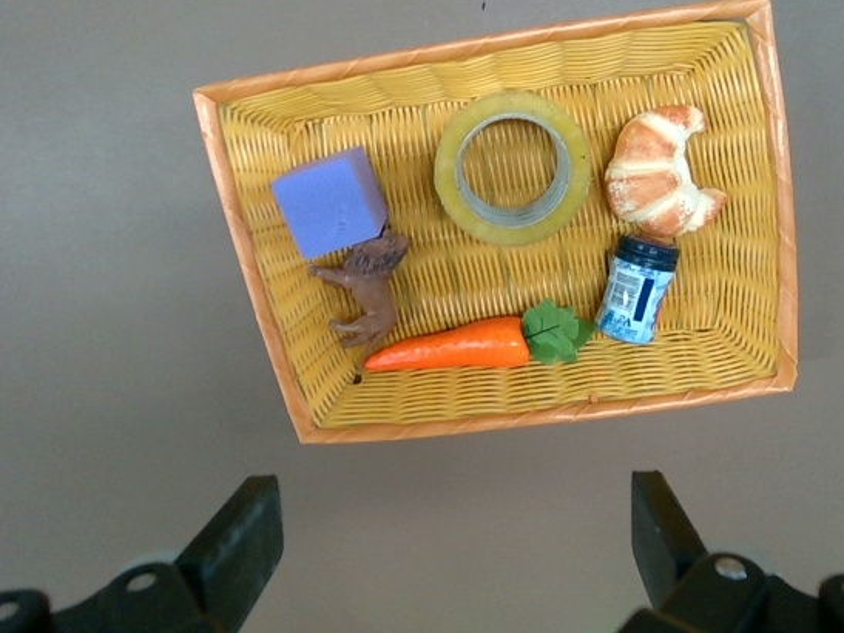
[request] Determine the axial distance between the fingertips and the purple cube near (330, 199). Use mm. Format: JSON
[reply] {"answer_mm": 266}
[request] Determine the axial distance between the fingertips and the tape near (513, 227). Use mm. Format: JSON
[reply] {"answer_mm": 282}
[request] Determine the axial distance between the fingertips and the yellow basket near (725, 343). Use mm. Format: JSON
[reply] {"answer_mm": 317}
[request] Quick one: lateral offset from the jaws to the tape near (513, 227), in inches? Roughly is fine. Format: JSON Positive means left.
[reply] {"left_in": -1}
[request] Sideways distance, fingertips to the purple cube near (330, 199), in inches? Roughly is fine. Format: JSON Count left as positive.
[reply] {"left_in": 4}
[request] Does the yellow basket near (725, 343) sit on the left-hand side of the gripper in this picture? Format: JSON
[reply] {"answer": false}
